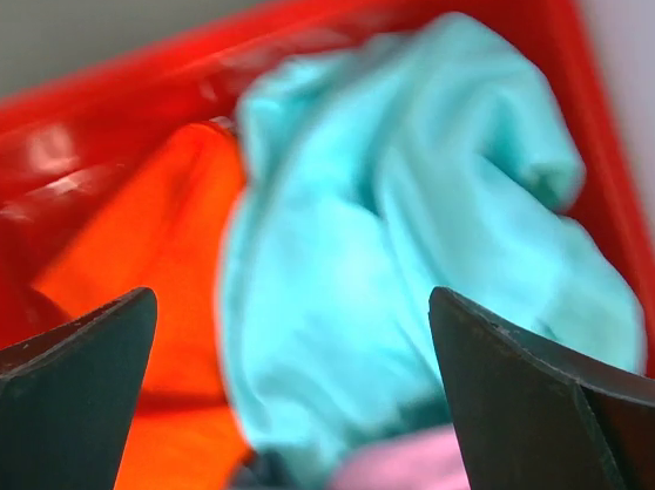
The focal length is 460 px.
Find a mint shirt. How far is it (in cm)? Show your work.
Pixel: (397, 217)
Edge pixels: (219, 305), (584, 174)
Apparent size = sqrt((584 - 219)**2 + (305 - 174)**2) = 388 px
Actual size ~ 16.6 cm
Distance from the camera = focal length * actual size / apparent size = 460 * 16.6 / 388 = 19.7 cm
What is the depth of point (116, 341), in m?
0.116
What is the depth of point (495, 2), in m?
0.197
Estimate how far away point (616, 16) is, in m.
0.176
